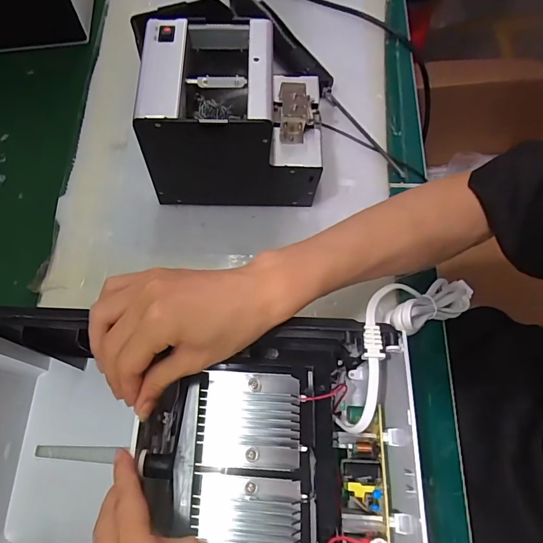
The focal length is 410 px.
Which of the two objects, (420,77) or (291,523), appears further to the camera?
(420,77)

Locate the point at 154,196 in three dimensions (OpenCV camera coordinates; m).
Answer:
(-0.140, -0.088, 0.471)

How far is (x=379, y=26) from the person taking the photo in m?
0.583

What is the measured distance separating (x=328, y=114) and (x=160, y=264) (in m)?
0.288

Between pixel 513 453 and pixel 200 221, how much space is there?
1.277ft

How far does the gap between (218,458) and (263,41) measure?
365 mm

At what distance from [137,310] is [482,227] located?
28.0 centimetres

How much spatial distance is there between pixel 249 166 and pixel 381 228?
0.530 ft

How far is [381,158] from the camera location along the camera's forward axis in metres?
0.514

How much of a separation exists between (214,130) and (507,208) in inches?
9.52

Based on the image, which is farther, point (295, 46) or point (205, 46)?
point (295, 46)

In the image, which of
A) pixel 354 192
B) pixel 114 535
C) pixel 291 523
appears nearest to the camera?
pixel 114 535

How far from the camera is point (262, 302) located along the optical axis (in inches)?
10.32

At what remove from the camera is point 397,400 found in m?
0.412

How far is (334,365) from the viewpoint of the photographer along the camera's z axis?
1.141 feet

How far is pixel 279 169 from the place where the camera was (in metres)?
0.423

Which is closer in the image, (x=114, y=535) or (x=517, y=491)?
(x=114, y=535)

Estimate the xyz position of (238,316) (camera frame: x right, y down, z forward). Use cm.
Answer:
(-2.2, 2.9, 25.4)

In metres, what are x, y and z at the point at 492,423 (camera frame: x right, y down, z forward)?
(0.215, 0.151, 0.420)

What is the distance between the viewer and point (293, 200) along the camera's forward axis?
18.70 inches

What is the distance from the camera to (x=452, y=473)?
0.396 m

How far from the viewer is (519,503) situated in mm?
383

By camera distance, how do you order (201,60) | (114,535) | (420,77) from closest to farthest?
(114,535) → (201,60) → (420,77)
